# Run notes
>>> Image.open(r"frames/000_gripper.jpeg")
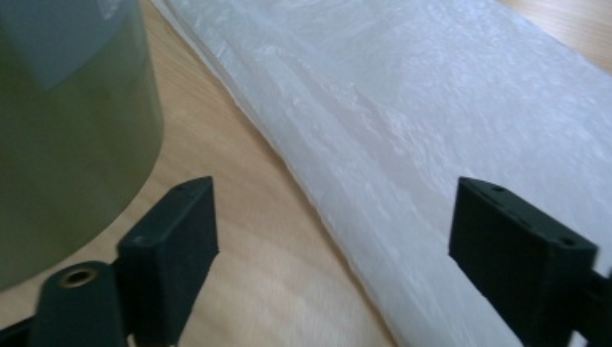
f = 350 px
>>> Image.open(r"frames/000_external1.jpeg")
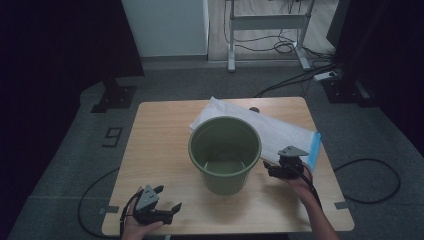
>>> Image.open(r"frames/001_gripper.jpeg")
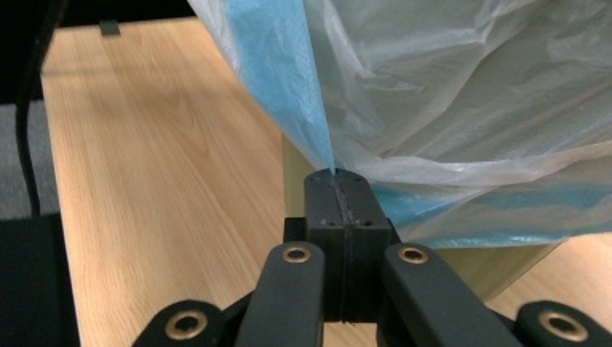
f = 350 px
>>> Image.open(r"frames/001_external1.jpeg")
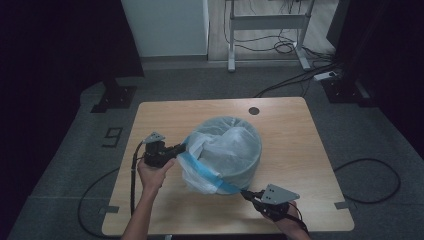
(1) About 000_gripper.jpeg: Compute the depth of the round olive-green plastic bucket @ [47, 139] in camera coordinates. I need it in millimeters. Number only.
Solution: 105
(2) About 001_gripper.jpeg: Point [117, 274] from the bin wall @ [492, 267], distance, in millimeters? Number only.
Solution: 195
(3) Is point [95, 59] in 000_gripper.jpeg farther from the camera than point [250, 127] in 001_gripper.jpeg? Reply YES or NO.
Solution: NO
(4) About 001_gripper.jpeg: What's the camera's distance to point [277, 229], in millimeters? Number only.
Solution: 216
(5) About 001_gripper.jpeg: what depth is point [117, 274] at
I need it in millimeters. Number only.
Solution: 183
